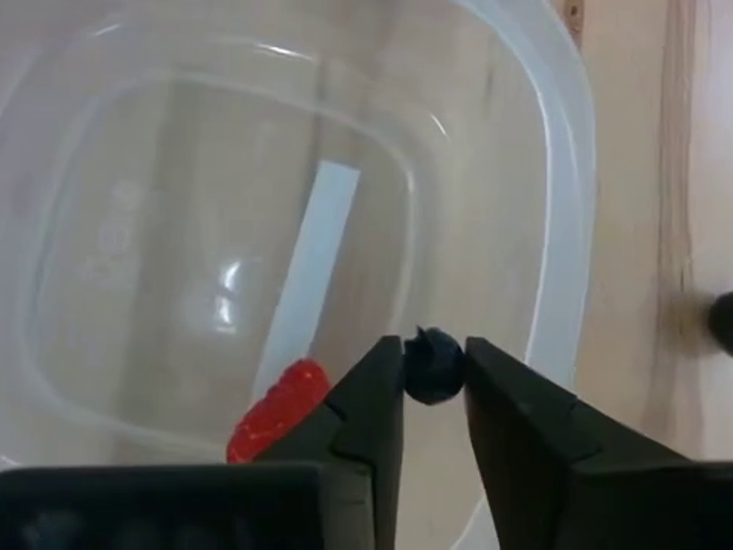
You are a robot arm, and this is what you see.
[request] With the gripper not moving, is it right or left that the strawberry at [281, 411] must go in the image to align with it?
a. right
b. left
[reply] a.
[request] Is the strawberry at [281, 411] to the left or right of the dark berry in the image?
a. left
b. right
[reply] a.
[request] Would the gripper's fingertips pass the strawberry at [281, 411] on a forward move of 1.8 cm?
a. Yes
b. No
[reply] a.
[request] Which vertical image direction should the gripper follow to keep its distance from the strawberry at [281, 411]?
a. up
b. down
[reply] a.
